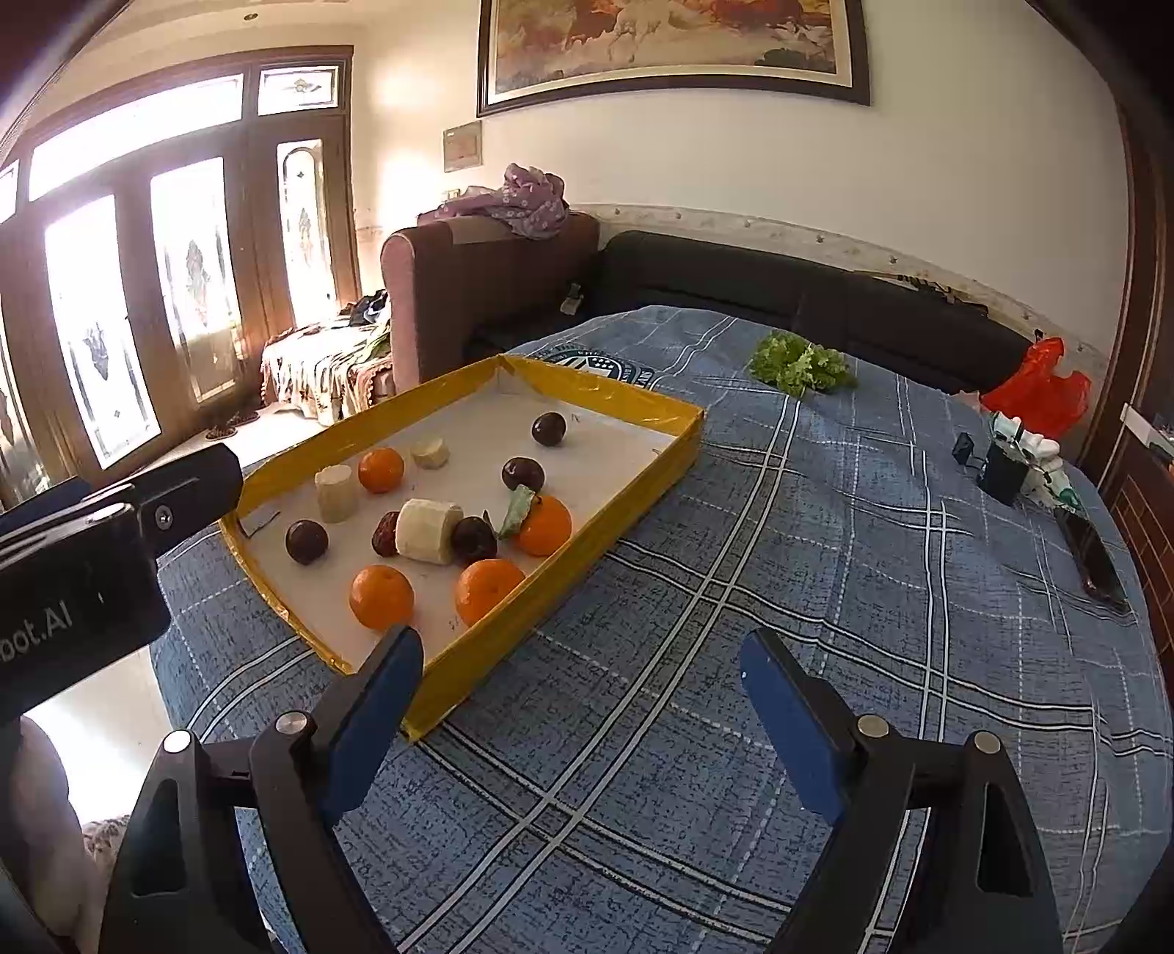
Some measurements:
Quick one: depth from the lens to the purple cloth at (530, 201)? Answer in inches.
49.3
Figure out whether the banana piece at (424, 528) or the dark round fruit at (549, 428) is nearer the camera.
banana piece
